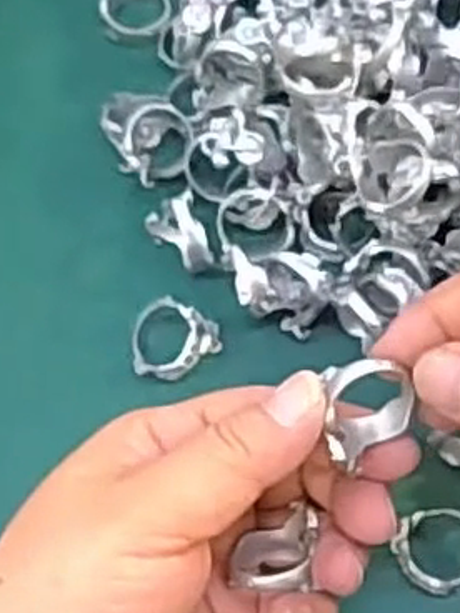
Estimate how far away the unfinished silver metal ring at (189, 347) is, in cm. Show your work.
Endpoints: (130, 340), (222, 340)
Real size ≈ 3.0 cm
Apparent size = 222 − 130 = 92 px
Focal length ≈ 1070 px
Depth = focal length × real size / apparent size = 1070 × 3.0 / 92 = 34.9 cm
